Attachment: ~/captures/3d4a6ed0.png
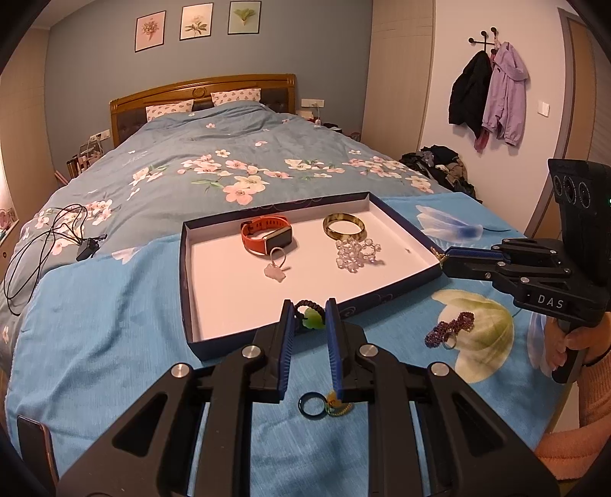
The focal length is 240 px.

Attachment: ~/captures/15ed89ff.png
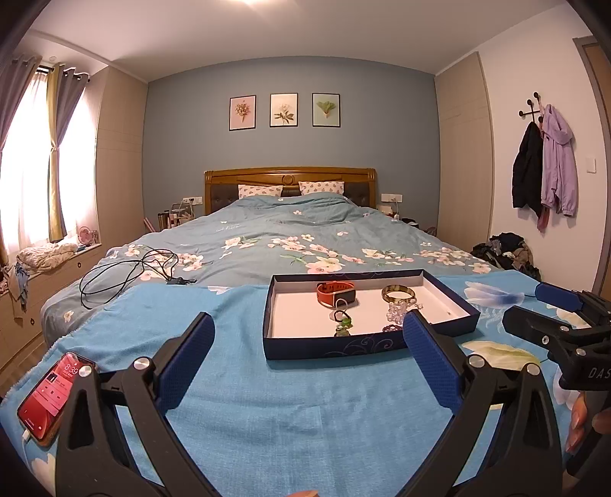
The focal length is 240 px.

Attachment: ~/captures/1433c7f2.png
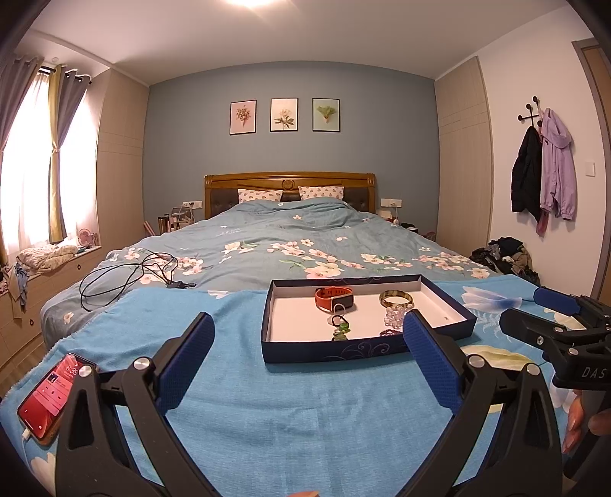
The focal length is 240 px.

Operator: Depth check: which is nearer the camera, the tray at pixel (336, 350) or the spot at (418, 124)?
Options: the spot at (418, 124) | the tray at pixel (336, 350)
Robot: the tray at pixel (336, 350)
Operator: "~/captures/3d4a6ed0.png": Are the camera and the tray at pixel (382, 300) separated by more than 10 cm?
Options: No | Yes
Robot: Yes
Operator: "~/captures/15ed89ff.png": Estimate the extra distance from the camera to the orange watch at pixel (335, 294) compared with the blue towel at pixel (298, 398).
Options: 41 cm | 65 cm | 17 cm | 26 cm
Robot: 17 cm
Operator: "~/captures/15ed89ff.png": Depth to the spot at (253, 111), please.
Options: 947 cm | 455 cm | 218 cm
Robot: 218 cm
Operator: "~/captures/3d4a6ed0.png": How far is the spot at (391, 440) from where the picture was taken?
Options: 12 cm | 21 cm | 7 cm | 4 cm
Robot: 4 cm
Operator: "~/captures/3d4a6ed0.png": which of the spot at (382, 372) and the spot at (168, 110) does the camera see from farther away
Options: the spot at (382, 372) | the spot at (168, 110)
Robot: the spot at (168, 110)
